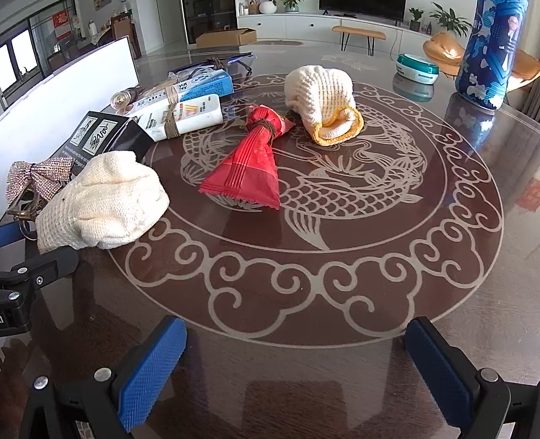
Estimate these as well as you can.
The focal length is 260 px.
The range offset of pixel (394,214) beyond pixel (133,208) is 0.026 m.
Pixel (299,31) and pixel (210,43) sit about 1.006 m from each other.
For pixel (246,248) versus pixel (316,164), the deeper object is pixel (316,164).
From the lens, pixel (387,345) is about 0.100 m away.
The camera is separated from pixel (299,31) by 2.250 m.
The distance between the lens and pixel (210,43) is 2.452 m.
